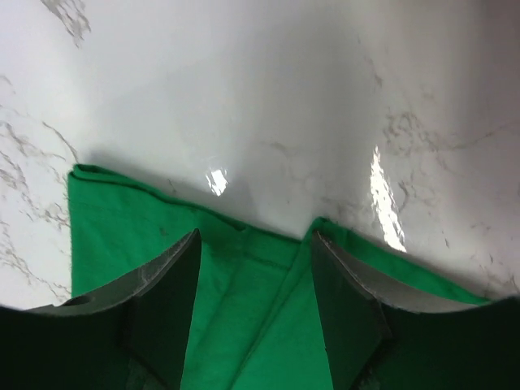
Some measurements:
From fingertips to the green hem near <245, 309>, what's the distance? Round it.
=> The fingertips are 5 centimeters from the green hem near <245, 309>.
